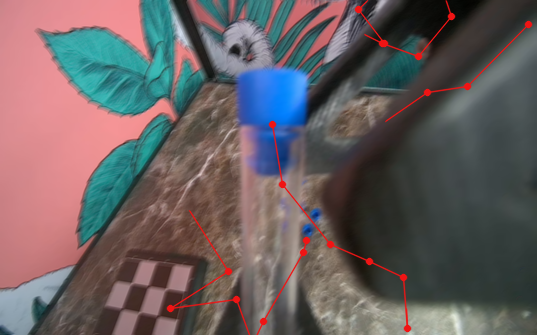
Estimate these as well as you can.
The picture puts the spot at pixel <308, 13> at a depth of 44.6 cm.
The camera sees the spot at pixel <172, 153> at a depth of 48.3 cm.
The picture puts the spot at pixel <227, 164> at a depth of 43.9 cm.
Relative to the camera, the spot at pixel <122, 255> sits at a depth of 37.1 cm.
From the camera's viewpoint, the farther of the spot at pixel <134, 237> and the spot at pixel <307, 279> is the spot at pixel <134, 237>.
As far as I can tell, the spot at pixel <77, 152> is 37.5 cm from the camera.
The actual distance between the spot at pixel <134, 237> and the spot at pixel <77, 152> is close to 19.1 cm.
